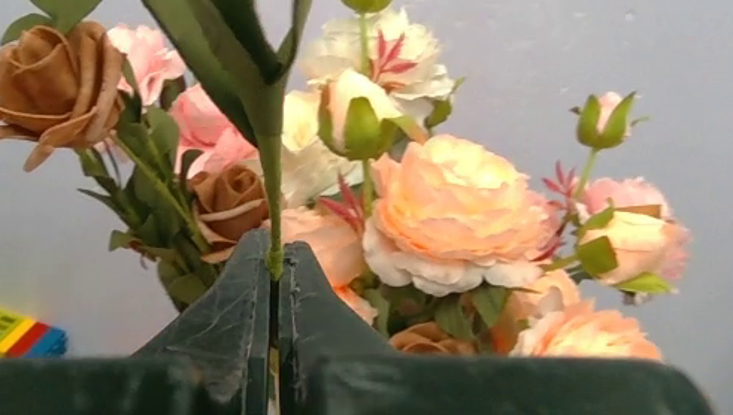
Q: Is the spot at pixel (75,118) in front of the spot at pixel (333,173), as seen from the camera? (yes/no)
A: yes
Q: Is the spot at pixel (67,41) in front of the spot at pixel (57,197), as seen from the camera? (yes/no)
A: yes
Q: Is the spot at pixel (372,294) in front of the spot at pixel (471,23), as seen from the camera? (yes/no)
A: yes
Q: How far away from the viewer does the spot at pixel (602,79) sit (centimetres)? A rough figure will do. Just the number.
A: 56
